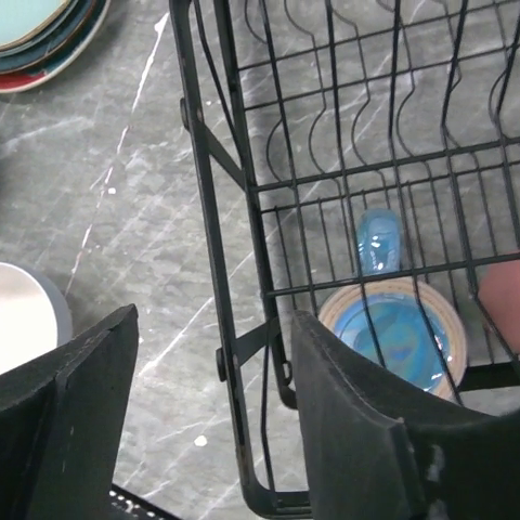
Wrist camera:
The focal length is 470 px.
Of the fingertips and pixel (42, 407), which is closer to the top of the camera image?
the fingertips
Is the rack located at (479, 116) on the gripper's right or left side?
right
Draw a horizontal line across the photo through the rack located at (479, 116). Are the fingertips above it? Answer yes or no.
no
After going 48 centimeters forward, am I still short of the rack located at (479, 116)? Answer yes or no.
no
